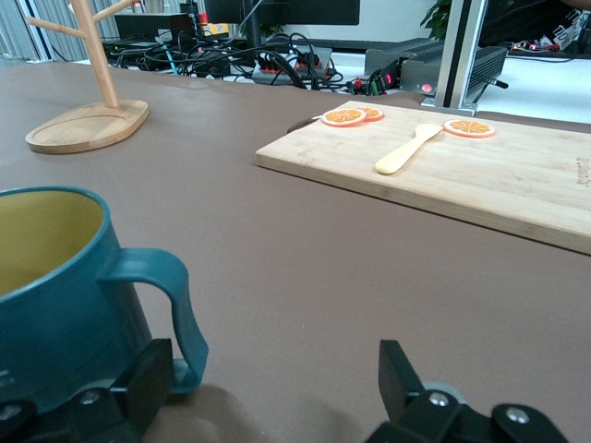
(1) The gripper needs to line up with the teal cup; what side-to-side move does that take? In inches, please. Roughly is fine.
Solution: left: 3
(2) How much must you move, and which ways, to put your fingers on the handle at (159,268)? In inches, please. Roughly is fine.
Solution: left: 2, up: 2, back: 1
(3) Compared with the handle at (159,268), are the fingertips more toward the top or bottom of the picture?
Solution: bottom
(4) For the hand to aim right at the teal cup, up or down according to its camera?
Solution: up
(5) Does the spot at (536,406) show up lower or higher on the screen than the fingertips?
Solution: lower
